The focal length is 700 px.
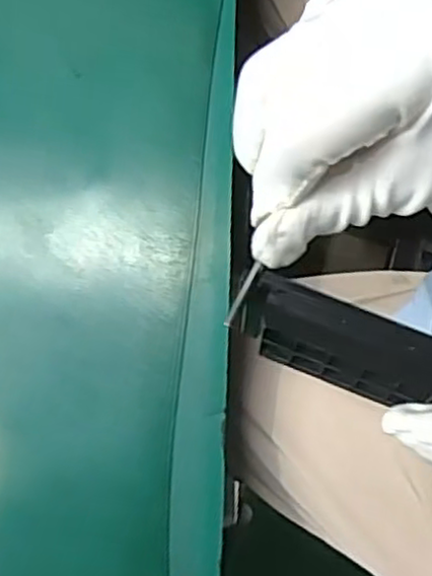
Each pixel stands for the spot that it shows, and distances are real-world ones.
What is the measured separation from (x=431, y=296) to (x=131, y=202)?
17.7 cm

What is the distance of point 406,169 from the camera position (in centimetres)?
20.7

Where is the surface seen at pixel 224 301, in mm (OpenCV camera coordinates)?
(6, 5, 395)

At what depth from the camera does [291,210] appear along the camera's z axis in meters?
0.217

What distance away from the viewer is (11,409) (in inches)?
16.06

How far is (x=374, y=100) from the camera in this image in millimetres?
185

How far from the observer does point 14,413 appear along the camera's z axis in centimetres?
40.7

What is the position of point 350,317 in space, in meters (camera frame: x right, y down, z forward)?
(0.043, 0.008, 0.227)

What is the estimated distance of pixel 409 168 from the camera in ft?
0.679

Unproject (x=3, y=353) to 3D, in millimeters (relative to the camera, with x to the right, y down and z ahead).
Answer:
(-117, 33, 411)

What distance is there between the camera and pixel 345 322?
228 mm

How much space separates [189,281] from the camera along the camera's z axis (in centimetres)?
40.5

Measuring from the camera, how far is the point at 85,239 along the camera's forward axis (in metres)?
0.413
